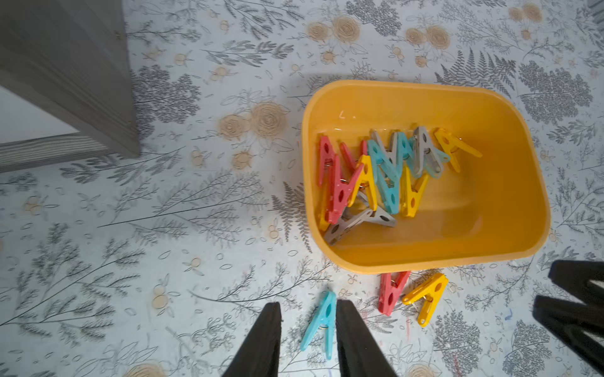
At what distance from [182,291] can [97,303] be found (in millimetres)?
70

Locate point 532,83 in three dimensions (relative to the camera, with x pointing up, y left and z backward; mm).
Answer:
(152, -351, -324)

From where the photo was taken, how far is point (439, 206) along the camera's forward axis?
0.253 meters

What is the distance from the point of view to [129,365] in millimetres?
182

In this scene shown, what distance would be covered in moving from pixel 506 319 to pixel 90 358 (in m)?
0.418

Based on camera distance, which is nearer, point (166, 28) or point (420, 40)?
point (166, 28)

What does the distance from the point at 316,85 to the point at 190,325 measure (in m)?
0.276

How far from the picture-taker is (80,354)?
7.01 inches

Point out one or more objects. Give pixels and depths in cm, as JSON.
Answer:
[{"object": "teal pin", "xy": [322, 321], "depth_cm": 20.8}]

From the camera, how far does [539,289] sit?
256mm

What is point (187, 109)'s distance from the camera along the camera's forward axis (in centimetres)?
23.3

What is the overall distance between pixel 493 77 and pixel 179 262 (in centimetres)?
47.0

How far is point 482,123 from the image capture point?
250 mm

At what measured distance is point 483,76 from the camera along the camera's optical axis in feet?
1.020

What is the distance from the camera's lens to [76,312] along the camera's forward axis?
18.3cm

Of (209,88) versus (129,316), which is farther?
(209,88)

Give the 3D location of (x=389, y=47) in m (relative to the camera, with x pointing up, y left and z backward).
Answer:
(0.184, -0.120, -0.295)

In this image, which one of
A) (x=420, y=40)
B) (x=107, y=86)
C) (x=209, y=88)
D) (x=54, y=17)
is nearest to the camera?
(x=54, y=17)
